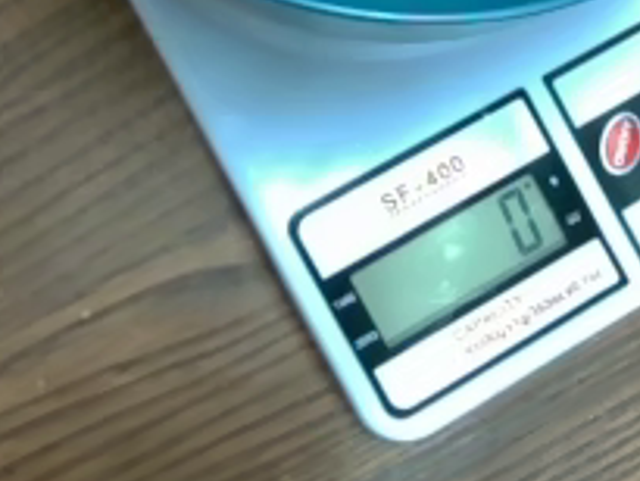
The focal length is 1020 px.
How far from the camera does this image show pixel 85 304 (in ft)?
0.854

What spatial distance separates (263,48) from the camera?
24.3cm

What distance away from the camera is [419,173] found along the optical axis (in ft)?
0.800

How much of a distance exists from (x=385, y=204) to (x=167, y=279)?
6.0 cm

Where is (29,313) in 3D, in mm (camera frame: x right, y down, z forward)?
(-71, 17, 260)

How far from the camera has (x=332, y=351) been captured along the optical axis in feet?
0.797

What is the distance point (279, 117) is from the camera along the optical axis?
0.797 feet

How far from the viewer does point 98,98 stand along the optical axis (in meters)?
0.266

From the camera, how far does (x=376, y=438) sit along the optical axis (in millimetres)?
258

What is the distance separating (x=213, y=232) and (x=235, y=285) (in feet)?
0.048

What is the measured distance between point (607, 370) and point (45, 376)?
141 mm

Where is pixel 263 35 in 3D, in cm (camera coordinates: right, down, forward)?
(-1.3, -4.9, 24.3)

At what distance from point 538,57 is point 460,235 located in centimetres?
4.8

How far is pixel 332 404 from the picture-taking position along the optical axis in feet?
0.850

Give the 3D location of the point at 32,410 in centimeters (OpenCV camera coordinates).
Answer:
(-6.9, 4.1, 25.8)

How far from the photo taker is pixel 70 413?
0.258 m

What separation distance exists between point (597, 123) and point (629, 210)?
0.076 ft
